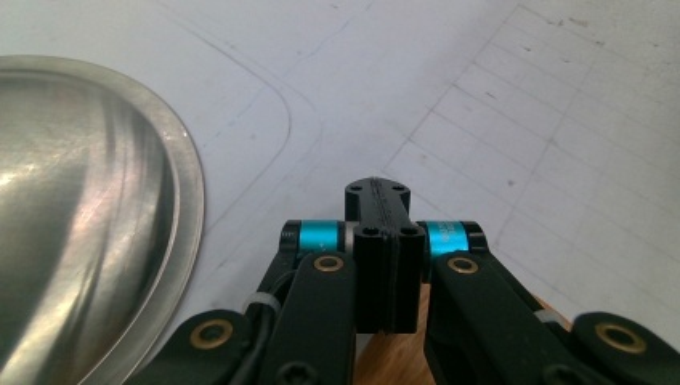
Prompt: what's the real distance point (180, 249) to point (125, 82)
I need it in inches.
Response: My estimate is 3 in.

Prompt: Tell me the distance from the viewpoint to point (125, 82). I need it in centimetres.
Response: Around 14 cm.

